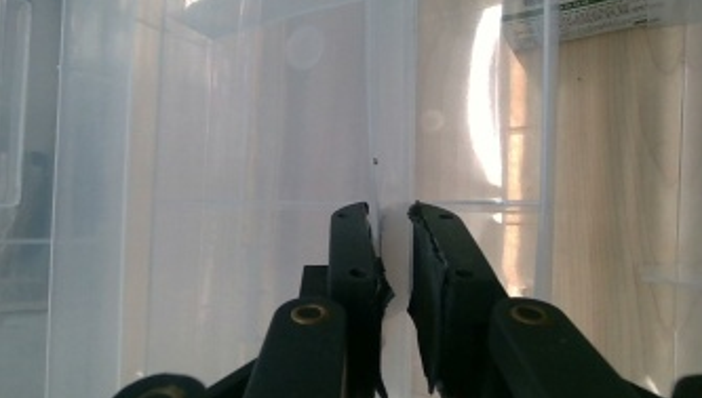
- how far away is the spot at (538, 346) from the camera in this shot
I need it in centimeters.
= 6.3
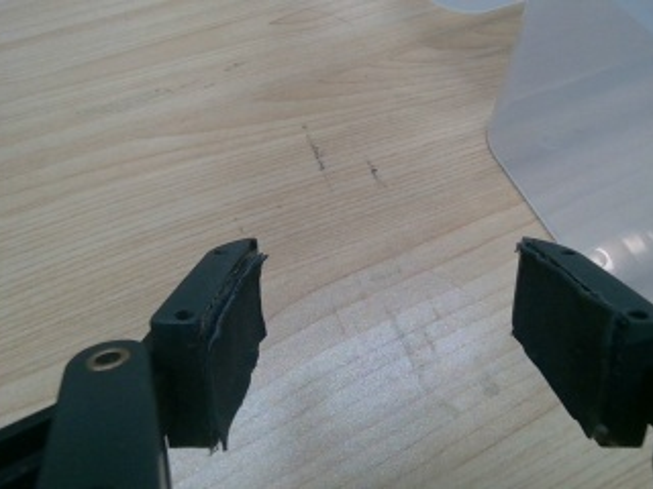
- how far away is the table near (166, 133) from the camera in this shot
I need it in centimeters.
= 21.7
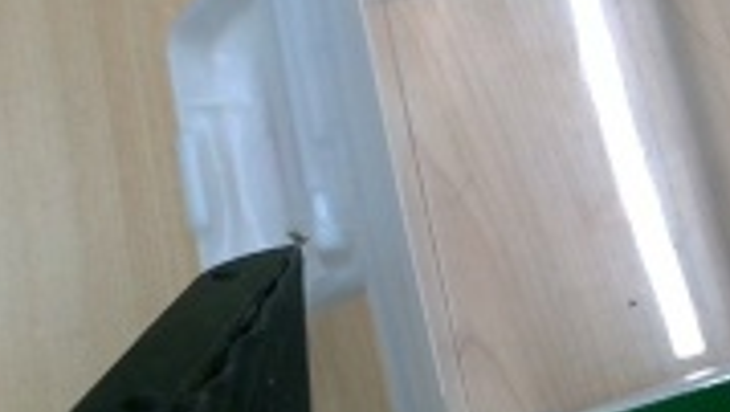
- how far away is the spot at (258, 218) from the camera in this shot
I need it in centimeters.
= 17.4
